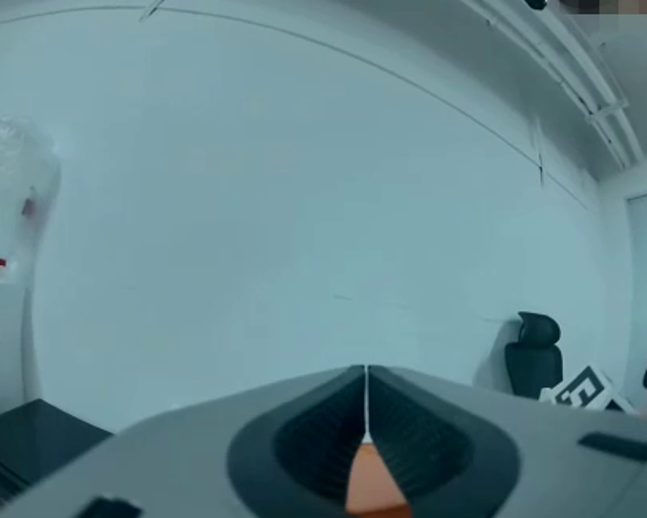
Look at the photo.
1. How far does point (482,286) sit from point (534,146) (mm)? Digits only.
1297
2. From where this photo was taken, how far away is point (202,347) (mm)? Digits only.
725
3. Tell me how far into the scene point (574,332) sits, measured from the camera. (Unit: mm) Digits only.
1175
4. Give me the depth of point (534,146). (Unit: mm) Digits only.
1248
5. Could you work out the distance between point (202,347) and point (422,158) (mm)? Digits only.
1134
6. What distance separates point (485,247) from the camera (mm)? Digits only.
1008
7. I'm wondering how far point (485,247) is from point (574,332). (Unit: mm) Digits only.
1261
